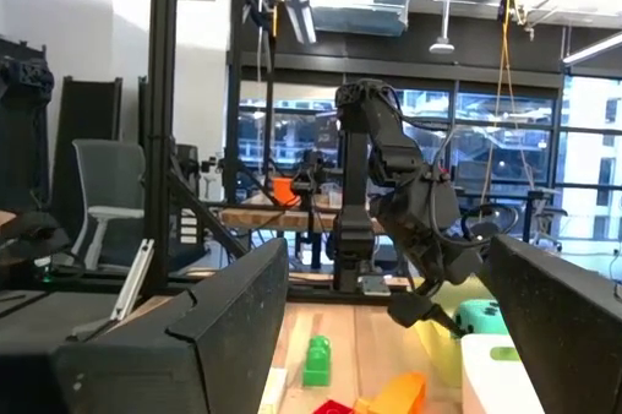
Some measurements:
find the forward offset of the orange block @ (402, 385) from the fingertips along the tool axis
24.7cm
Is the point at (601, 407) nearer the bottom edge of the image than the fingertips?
yes
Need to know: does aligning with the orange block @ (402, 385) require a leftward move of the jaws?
no
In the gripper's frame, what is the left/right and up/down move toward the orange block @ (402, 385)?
3.6cm to the right, 30.5cm down
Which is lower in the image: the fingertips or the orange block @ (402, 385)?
the orange block @ (402, 385)
